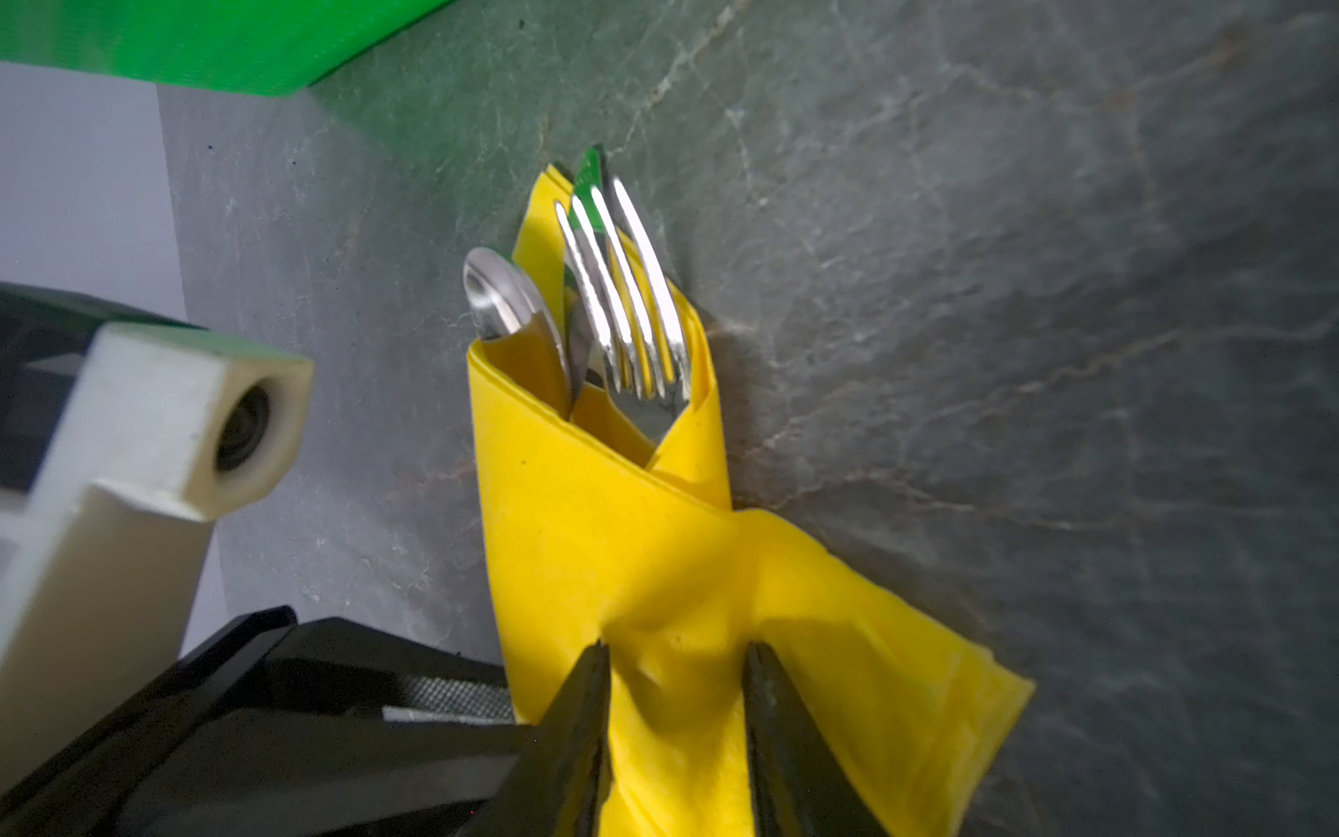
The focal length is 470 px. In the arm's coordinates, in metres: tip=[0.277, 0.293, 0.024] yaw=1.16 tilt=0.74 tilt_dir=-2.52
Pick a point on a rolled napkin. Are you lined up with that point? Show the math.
Rolled napkin: pixel (616, 522)
Where the gripper would land if lowered vertically: (672, 671)
Gap right in the image ≈ -0.009 m
Gap up in the image ≈ 0.029 m
Image right, in the arm's axes = (cos(yaw), sin(yaw)) = (cos(1.16), sin(1.16)) = (0.399, 0.917)
Image up, in the arm's axes = (-sin(yaw), cos(yaw)) = (-0.917, 0.399)
Move = gap right × image right + gap up × image up = -0.009 × (0.399, 0.917) + 0.029 × (-0.917, 0.399) = (-0.030, 0.003) m
New position = tip + move = (0.277, 0.293) + (-0.030, 0.003) = (0.247, 0.296) m
Distance to move = √((-0.030)² + 0.003²) = 0.030 m
Lined up (within 0.02 m)? 0.030 ≥ 0.02, so no
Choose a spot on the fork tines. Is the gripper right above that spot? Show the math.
Fork tines: pixel (630, 304)
Where the gripper would land if lowered vertically: (672, 671)
Gap right in the image ≈ -0.017 m
Gap up in the image ≈ 0.069 m
Image right, in the arm's axes = (cos(yaw), sin(yaw)) = (cos(1.16), sin(1.16)) = (0.399, 0.917)
Image up, in the arm's axes = (-sin(yaw), cos(yaw)) = (-0.917, 0.399)
Move = gap right × image right + gap up × image up = -0.017 × (0.399, 0.917) + 0.069 × (-0.917, 0.399) = (-0.070, 0.012) m
New position = tip + move = (0.277, 0.293) + (-0.070, 0.012) = (0.207, 0.305) m
Distance to move = √((-0.070)² + 0.012²) = 0.071 m
Lined up (within 0.02 m)? 0.071 ≥ 0.02, so no
